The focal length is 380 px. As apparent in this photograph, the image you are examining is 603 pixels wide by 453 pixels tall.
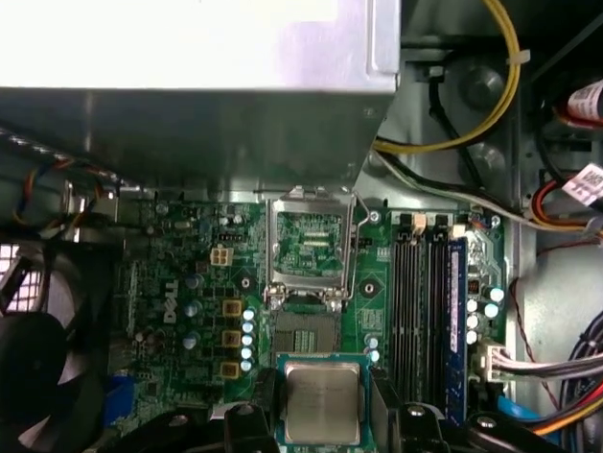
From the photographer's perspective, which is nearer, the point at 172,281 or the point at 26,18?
the point at 26,18

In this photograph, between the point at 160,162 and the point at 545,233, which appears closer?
the point at 160,162

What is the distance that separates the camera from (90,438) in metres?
0.168

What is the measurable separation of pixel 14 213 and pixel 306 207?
0.436 feet

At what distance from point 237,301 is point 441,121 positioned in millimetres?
172

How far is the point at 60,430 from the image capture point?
0.516ft

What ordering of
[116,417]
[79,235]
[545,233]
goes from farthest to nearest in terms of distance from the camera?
[545,233] > [116,417] > [79,235]

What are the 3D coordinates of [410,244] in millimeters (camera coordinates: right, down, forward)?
(65, 11, 225)

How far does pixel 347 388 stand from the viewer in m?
0.147

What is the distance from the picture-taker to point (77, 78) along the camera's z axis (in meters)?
0.098

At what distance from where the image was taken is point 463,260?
19.9cm

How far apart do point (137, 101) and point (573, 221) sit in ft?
0.714

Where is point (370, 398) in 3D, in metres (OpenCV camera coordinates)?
(0.026, 0.065, 0.142)

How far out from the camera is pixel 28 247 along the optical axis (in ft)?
0.462

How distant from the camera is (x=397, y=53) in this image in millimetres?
95

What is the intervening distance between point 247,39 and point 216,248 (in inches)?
6.13

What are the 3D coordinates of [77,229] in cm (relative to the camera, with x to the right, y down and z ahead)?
(-11.5, 0.2, 19.3)

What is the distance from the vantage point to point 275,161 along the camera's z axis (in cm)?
16.8

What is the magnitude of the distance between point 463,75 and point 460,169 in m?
0.063

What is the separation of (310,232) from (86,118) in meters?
0.140

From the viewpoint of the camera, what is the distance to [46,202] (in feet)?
0.577

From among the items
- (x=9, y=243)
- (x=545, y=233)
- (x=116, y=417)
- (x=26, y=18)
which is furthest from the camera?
(x=545, y=233)

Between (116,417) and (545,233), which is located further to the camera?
(545,233)
